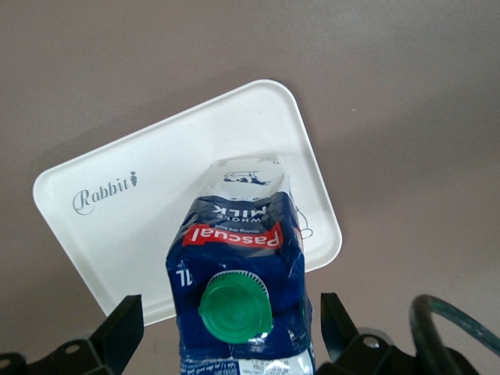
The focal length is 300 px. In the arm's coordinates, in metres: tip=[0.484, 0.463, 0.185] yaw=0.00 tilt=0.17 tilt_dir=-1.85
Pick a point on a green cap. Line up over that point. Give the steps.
Green cap: at (234, 308)
Spot straight below the gripper: (232, 298)
Offset right in the picture ≈ 0.004 m
Offset up in the picture ≈ 0.012 m (as if seen from straight overhead; perspective puts the point's pixel below the landing spot)
Picture right, in the arm's axes = (cos(yaw), sin(yaw)) = (cos(0.00), sin(0.00)) = (1.000, 0.000)
Picture up, in the arm's axes = (-sin(yaw), cos(yaw)) = (0.000, 1.000)
Move = offset right · picture right + offset up · picture up = 0.004 · (1.000, 0.000) + 0.012 · (0.000, 1.000) = (0.004, 0.012) m
New position = tip + move = (0.484, 0.463) + (0.004, 0.012) = (0.488, 0.475) m
Length of the move = √(0.004² + 0.012²) = 0.013 m
Lined up to begin with (within 0.02 m)? 0.013 < 0.02, so yes
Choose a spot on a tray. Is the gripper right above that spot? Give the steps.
Tray: at (117, 226)
Spot straight below the gripper: (232, 298)
Offset right in the picture ≈ -0.150 m
Offset up in the picture ≈ -0.035 m (as if seen from straight overhead; perspective puts the point's pixel above the landing spot)
Picture right, in the arm's axes = (cos(yaw), sin(yaw)) = (cos(0.00), sin(0.00)) = (1.000, 0.000)
Picture up, in the arm's axes = (-sin(yaw), cos(yaw)) = (0.000, 1.000)
Move = offset right · picture right + offset up · picture up = -0.150 · (1.000, 0.000) + (-0.035) · (0.000, 1.000) = (-0.150, -0.035) m
New position = tip + move = (0.484, 0.463) + (-0.150, -0.035) = (0.334, 0.428) m
Length of the move = √((-0.150)² + (-0.035)²) = 0.154 m
Lined up (within 0.02 m)? 0.154 ≥ 0.02, so no
